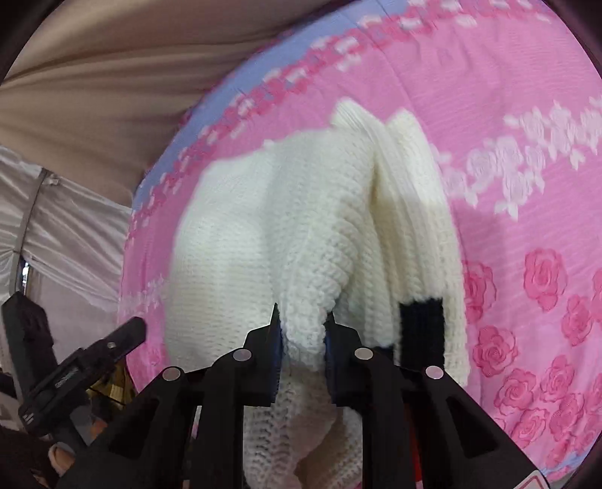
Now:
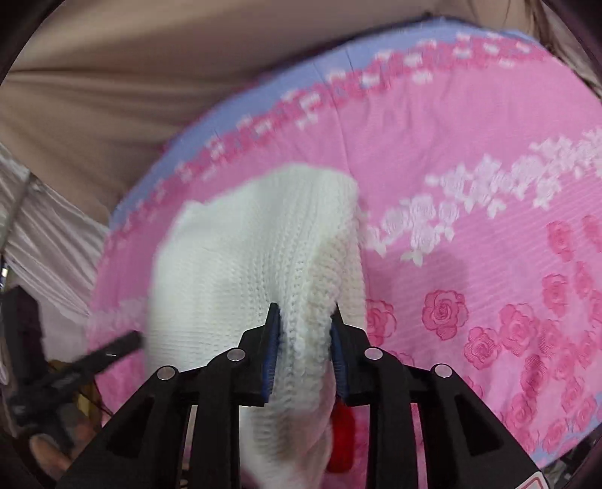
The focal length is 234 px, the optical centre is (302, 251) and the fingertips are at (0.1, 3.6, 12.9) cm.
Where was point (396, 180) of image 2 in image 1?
[472, 120]
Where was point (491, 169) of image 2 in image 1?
[564, 117]
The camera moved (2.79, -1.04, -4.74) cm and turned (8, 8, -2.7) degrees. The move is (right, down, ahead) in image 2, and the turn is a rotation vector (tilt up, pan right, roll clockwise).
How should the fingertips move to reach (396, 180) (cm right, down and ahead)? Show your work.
In image 1: (472, 120)
Lens distortion: too large to triangulate
Estimated depth ≈ 19.8 cm
Right of the camera ≈ 8.8 cm
Down from the camera ≈ -6.6 cm
Offset = (right, down, depth) - fingertips = (8.8, -6.6, 19.8) - (0.1, 3.6, 12.9) = (8.7, -10.2, 6.9) cm
Between the fingers? no
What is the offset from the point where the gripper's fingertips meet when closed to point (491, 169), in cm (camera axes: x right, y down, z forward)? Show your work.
In image 1: (564, 117)
Lens distortion: too large to triangulate
Estimated depth ≈ 15.2 cm
Right of the camera ≈ 17.5 cm
Down from the camera ≈ -7.6 cm
Offset = (right, down, depth) - fingertips = (17.5, -7.6, 15.2) - (0.1, 3.6, 12.9) = (17.4, -11.2, 2.3) cm
Between the fingers? no
